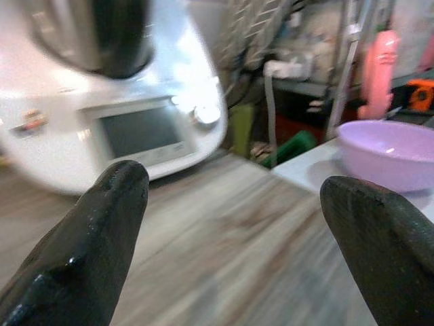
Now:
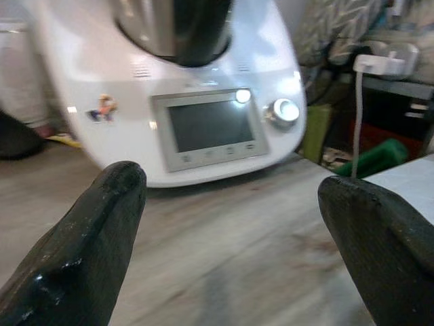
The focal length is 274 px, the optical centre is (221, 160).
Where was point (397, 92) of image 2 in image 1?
[301, 91]
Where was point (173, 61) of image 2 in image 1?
[99, 74]
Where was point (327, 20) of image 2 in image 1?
[240, 30]
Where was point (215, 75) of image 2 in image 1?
[141, 85]
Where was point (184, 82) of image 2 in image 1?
[112, 94]
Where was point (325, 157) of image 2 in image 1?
[253, 151]
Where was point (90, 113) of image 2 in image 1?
[18, 129]
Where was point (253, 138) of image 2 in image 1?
[180, 140]
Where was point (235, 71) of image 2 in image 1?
[159, 81]
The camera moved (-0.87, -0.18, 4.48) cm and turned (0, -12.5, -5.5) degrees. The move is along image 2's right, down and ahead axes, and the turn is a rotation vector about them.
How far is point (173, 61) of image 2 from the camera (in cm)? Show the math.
In image 1: (99, 74)
Lens distortion: small
Corrected for the turn = (99, 74) rotated by (0, 12.5, 5.5) degrees = (173, 72)
Shift in y = 72 − 61 = 11 px
Pixels from centre = 72 − 160 = -88 px
Depth = (focal length × move down − pixels from centre × move ahead) / shift = (274 × (-0.18) − (-88) × 4.48) / 11 = (-49.32 − (-394.24)) / 11 = 344.92 / 11 = 31.4 cm
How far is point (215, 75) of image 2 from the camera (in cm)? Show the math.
In image 1: (141, 85)
Lens distortion: small
Corrected for the turn = (141, 85) rotated by (0, 12.5, 5.5) degrees = (210, 83)
Shift in y = 83 − 75 = 8 px, too small to triangulate
Depth by eye ≈ 33.0 cm
